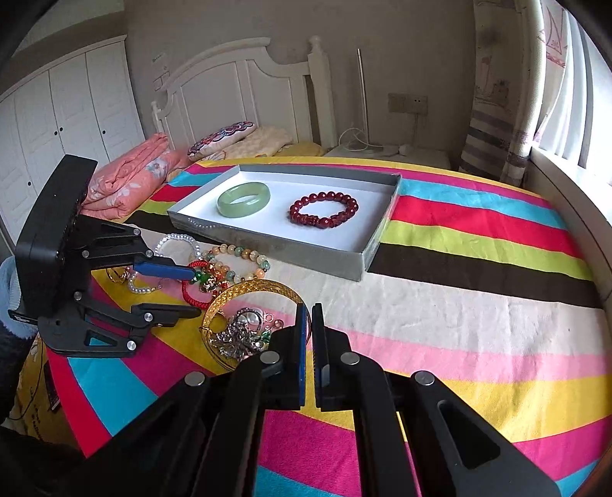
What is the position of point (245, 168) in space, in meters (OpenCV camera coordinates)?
(-0.110, -0.148, 0.408)

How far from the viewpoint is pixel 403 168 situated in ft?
1.238

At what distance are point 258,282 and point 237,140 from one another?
105.2 centimetres

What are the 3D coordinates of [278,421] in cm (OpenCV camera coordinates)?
(-1.7, 10.6, 11.7)

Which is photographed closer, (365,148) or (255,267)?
(255,267)

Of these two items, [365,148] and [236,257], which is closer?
[236,257]

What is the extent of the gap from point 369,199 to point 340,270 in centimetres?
14.1

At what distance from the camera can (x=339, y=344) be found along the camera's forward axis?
89 mm

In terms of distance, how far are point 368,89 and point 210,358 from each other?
1.113 m

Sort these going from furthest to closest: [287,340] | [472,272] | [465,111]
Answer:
[465,111]
[472,272]
[287,340]

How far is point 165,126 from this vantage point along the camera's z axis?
150.4cm

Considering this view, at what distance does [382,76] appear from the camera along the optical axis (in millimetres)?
790

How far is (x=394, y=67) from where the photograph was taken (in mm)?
737

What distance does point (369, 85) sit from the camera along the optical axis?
2.765 feet

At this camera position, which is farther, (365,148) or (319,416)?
(365,148)

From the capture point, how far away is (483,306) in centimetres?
15.2

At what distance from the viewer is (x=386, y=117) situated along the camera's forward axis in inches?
35.63

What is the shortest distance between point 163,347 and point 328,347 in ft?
0.525

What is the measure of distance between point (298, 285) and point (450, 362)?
5.44 inches

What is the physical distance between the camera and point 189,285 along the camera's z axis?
222 mm

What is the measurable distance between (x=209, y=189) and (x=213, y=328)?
0.873 ft

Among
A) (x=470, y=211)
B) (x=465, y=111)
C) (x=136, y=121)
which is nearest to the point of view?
(x=470, y=211)

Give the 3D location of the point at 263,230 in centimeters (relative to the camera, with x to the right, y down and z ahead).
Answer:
(-5.0, -2.2, 27.7)
